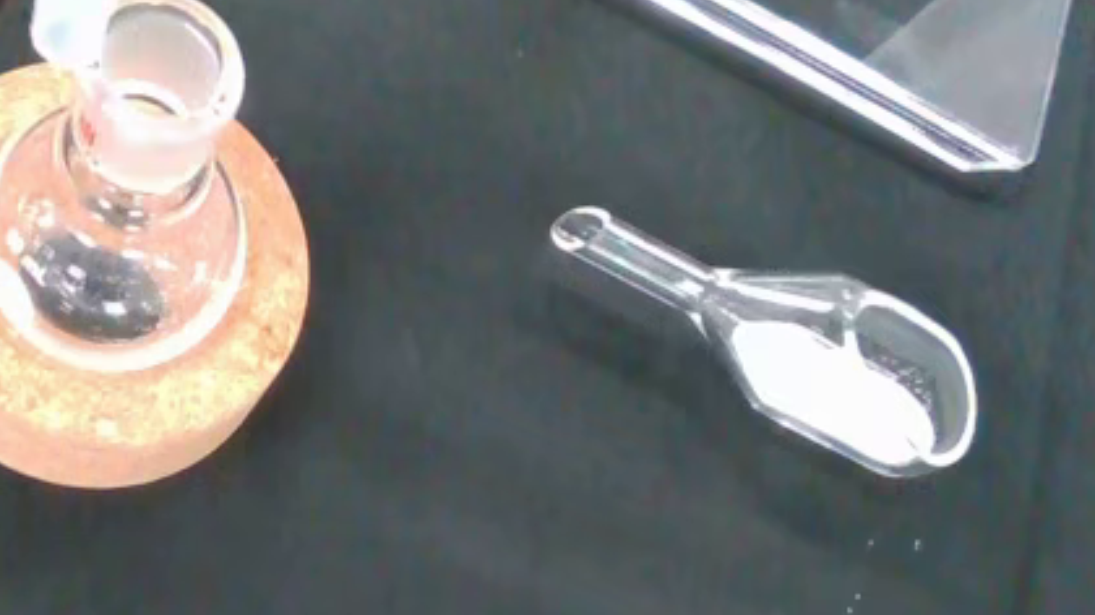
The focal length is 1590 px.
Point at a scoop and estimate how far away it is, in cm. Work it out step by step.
Position in the image: (793, 379)
Endpoints: (554, 227), (975, 428)
Apparent size = √((975 − 554)² + (428 − 227)²) = 467 px
Actual size ≈ 10.8 cm
Depth = focal length × actual size ÷ apparent size = 1590 × 10.8 ÷ 467 = 36.8 cm
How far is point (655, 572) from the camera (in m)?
0.35
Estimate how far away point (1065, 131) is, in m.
0.42
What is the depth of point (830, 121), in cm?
40.0
